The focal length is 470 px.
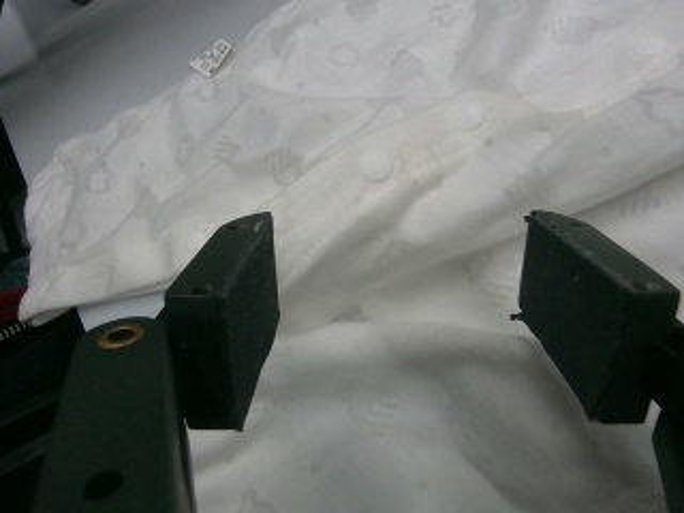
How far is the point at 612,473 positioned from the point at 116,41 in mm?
323

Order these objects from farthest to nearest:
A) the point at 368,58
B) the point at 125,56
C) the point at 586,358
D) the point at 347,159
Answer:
the point at 125,56
the point at 368,58
the point at 347,159
the point at 586,358

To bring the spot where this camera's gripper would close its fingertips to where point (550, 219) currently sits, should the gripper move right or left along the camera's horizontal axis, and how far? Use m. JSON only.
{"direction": "right", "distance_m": 0.029}

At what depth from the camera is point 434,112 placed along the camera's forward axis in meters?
0.142

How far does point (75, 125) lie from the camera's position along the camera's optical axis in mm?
263

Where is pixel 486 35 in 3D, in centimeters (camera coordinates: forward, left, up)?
(17.0, -5.4, 8.3)

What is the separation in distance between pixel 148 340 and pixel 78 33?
318mm

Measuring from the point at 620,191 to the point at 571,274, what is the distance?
0.054 meters

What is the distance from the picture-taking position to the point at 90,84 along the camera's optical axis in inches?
10.82

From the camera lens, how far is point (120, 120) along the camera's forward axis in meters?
0.233

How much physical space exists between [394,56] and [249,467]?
16.1 centimetres

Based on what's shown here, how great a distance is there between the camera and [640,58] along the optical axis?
14.3 centimetres

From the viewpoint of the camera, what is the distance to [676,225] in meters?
0.122

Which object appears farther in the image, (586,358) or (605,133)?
(605,133)

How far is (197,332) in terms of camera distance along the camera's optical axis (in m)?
0.074

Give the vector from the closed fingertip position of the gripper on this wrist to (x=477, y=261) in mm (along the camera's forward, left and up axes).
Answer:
(29, -27, 5)

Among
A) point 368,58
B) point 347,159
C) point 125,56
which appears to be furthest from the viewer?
point 125,56

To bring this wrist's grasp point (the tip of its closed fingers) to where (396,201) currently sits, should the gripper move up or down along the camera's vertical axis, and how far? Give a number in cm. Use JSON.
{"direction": "up", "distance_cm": 2.2}

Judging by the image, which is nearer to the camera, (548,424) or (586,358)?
(586,358)

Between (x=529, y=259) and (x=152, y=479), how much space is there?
8.3 centimetres

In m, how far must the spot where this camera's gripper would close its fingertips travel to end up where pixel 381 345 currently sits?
0.035

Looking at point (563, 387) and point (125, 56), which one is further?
point (125, 56)

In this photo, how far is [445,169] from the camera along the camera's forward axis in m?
0.130

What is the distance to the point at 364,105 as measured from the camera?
16.3 cm

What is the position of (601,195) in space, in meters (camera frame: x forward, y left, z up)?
(0.122, -0.071, 0.017)

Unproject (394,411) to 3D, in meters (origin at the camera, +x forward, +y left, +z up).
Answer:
(0.131, -0.015, -0.044)

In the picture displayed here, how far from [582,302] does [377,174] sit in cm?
6.8
